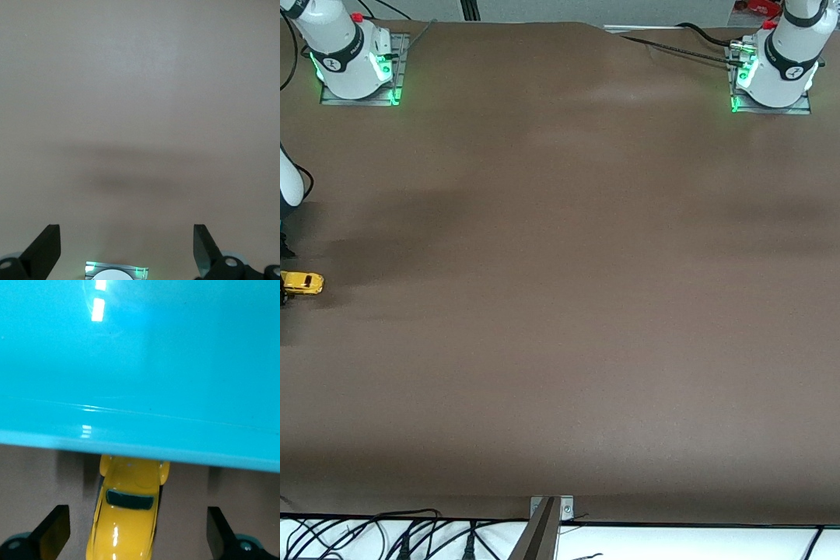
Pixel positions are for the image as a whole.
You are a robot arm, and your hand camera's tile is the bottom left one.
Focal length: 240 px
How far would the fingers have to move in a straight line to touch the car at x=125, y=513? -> roughly 1.9 centimetres
